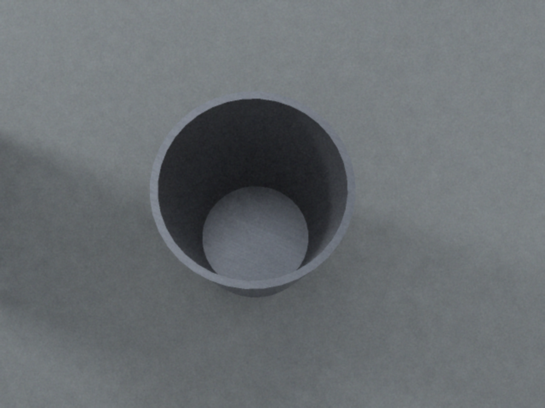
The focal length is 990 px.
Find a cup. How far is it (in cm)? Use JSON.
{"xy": [252, 191], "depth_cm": 45.8}
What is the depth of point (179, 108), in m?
0.473
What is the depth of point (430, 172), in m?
0.465
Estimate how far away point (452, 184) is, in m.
0.463
